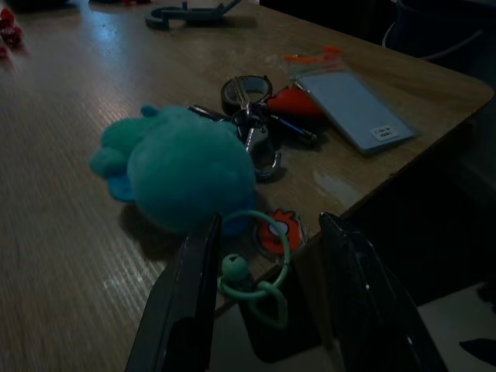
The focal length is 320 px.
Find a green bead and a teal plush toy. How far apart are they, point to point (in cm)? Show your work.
Green bead: at (235, 265), depth ≈ 14.7 cm
Teal plush toy: at (178, 163), depth ≈ 14.3 cm
Gap in the image plane ≈ 5.4 cm
Depth gap = 14.7 − 14.3 = 0.4 cm
Distance = √(gap in the image plane² + depth gap²) = √(5.4² + 0.4²) = 5.4 cm
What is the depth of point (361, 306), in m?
0.073
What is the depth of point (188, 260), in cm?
8.1
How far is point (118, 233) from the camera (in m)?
0.173
